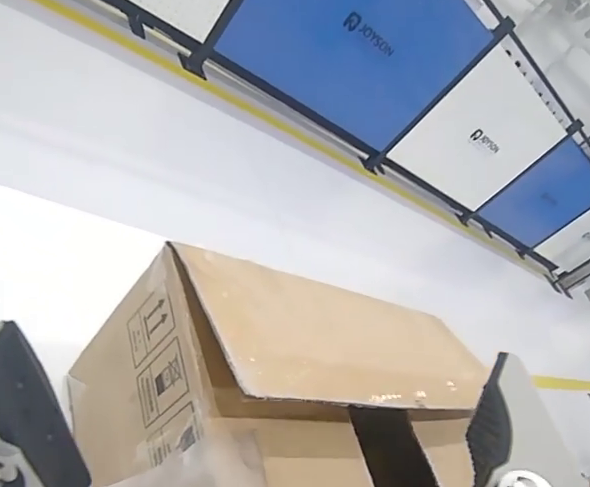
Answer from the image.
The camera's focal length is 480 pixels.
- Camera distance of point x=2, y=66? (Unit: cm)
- The depth is 152.7 cm.
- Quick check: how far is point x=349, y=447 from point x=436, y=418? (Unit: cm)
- The distance is about 13.1 cm.
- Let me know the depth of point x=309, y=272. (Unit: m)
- About 2.008 m.
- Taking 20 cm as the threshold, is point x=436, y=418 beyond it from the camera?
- Yes
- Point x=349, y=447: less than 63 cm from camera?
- Yes
